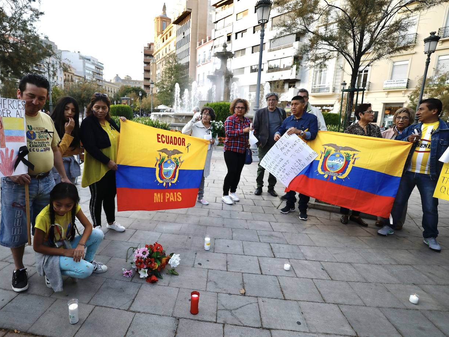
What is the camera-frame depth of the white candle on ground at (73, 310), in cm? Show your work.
Edge pixels: (72, 299), (74, 324)
True span across the view ≈ 18.7 cm
Span in pixels = √((74 - 72)² + (324 - 299)²) = 25 px
Focal length ≈ 260 px
Depth = focal length · true span / span in pixels = 260 · 18.7 / 25 = 194.5 cm
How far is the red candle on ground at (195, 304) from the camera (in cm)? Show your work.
Edge pixels: (195, 290), (194, 314)
True span across the view ≈ 19.1 cm
Span in pixels = √((195 - 194)² + (314 - 290)²) = 24 px
Depth = focal length · true span / span in pixels = 260 · 19.1 / 24 = 206.9 cm
